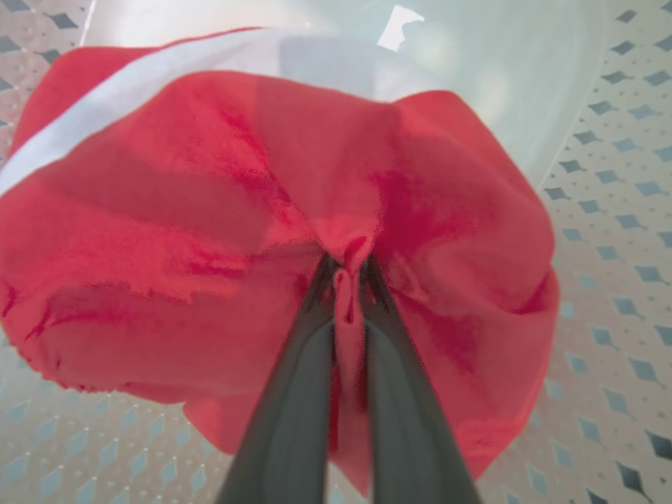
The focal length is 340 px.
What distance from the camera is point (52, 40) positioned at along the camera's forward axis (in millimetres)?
115

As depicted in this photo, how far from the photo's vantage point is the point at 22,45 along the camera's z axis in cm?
10.6

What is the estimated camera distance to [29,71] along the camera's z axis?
0.113m

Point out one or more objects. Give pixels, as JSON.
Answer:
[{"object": "perforated basket floor", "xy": [661, 211]}, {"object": "red clothing", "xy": [185, 211]}]

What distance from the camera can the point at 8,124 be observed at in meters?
0.114
